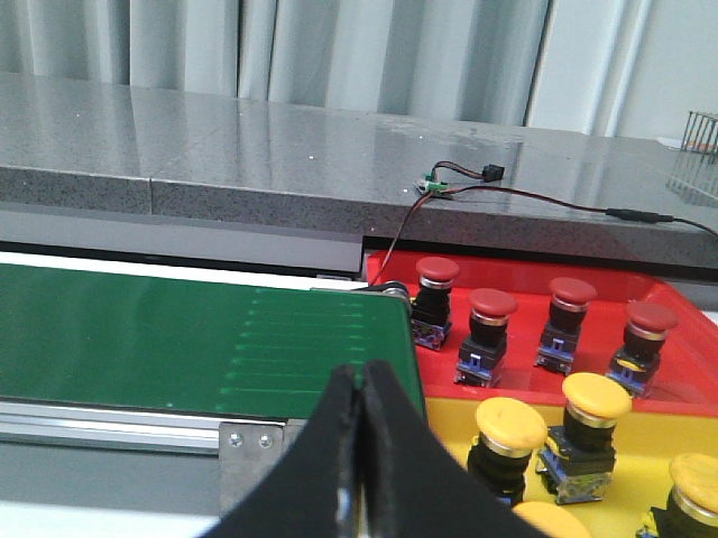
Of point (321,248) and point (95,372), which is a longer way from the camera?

point (321,248)

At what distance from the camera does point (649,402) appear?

39.5 cm

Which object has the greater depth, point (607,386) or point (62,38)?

point (62,38)

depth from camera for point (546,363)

47.3 cm

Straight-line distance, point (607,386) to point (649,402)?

8.9 cm

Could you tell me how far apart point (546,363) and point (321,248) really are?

25.7 cm

